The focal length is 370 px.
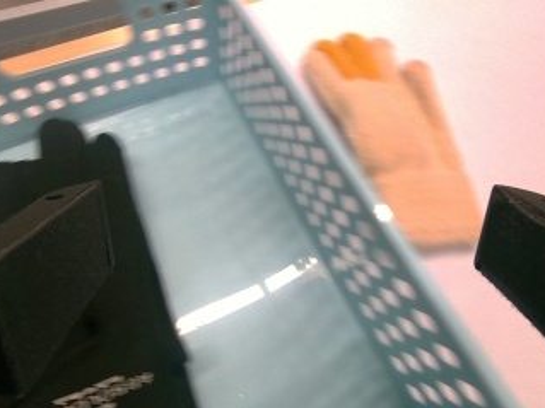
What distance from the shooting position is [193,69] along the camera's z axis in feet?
0.914

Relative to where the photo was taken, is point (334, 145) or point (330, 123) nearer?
point (334, 145)

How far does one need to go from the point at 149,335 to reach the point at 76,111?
17.1 centimetres

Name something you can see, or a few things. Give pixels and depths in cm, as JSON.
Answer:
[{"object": "black glove", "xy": [132, 251], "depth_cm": 20.4}]

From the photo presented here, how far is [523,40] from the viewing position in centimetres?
35.2

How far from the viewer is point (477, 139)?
29.2 cm

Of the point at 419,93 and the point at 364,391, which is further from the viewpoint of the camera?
the point at 419,93

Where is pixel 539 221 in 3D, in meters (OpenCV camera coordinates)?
(0.049, 0.003, 0.067)

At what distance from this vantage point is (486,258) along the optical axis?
0.082 m

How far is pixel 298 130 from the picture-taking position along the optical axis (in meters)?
0.202

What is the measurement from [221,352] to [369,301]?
8.6 cm

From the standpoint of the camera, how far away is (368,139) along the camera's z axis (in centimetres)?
24.5

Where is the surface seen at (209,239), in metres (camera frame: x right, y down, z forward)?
(-0.040, 0.023, 0.234)

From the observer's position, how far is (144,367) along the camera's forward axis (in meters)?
0.175

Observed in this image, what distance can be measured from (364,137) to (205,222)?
0.388ft

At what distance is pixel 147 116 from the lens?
0.895 feet

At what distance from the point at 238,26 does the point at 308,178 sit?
0.347 feet

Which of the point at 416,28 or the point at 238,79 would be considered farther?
the point at 416,28
